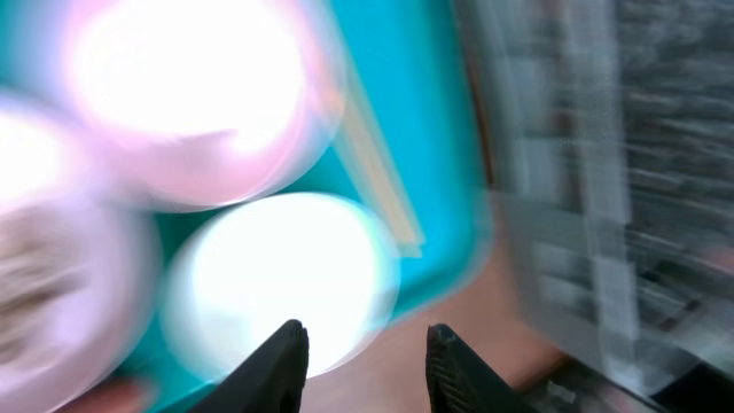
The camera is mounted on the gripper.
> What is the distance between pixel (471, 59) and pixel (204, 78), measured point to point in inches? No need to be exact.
Approximately 7 in.
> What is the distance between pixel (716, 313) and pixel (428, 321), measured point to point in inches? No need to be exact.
Approximately 10 in.
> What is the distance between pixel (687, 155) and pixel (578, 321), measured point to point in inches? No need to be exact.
Approximately 8 in.
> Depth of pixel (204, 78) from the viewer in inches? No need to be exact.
Approximately 8 in.
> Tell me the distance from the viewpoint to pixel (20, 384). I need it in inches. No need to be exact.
Approximately 8 in.
